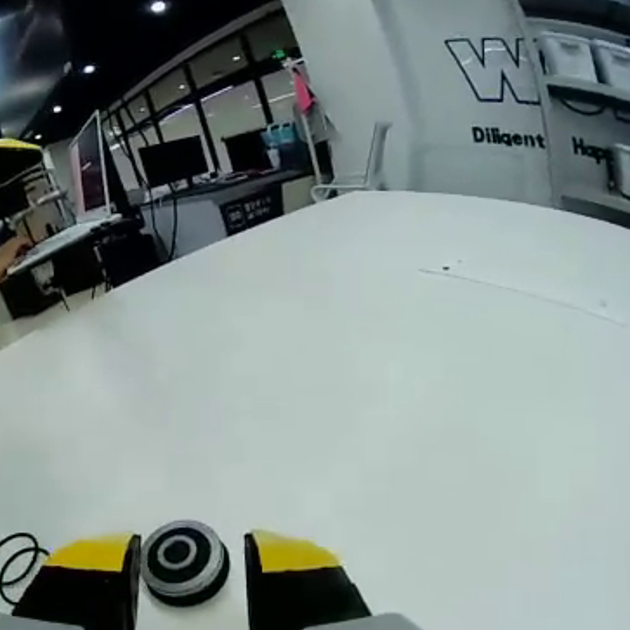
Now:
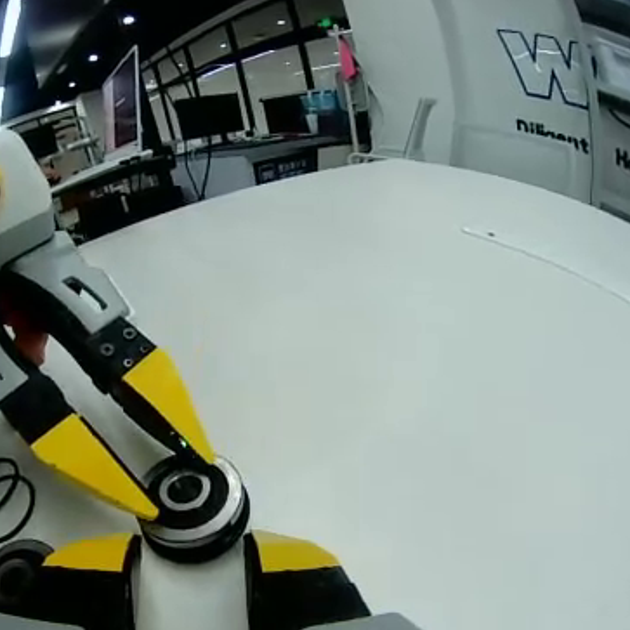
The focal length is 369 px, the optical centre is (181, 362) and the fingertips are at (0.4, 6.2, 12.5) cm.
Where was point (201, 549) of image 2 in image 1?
[193, 596]
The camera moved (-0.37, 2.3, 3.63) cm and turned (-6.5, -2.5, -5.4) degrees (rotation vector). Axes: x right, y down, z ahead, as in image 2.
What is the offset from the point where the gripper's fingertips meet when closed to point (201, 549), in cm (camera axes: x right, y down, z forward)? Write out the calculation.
Same point in image 1: (193, 596)
Lens distortion: too large to triangulate
Depth by eye ≈ 11.5 cm
Right of the camera ≈ 0.7 cm
Down from the camera ≈ 6.4 cm
Offset = (right, down, depth) − fingertips = (0.7, 6.4, 11.5) − (0.4, 6.2, 12.5) = (0.3, 0.2, -1.0) cm
Between the fingers? yes
